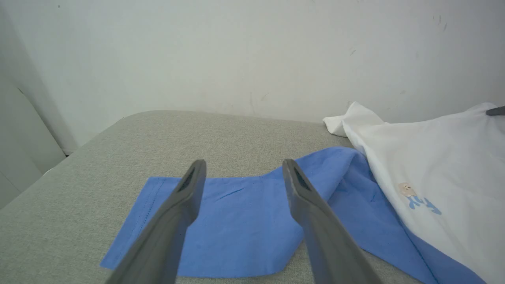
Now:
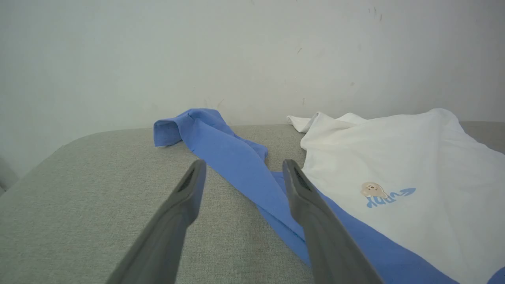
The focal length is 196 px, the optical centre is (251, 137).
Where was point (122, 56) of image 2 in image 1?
[182, 44]
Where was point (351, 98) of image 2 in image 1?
[399, 107]
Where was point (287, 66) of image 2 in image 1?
[337, 66]
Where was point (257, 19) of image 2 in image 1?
[313, 17]
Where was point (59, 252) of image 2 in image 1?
[130, 204]
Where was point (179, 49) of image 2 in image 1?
[234, 41]
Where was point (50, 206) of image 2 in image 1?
[120, 166]
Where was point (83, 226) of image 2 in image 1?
[149, 186]
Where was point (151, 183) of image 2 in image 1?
[206, 159]
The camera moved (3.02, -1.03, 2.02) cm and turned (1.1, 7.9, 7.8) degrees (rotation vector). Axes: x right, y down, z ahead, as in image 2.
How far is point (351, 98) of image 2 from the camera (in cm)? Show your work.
Match in image 1: (399, 107)
Lens distortion: small
Corrected for the turn = (399, 107) rotated by (-1.1, -7.9, -7.8) degrees = (355, 97)
Parallax in x = 355 - 351 = 4 px, too small to triangulate
Depth ~ 54.4 cm
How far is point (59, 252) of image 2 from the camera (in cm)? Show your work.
Match in image 1: (130, 204)
Lens distortion: too large to triangulate
Depth ~ 17.5 cm
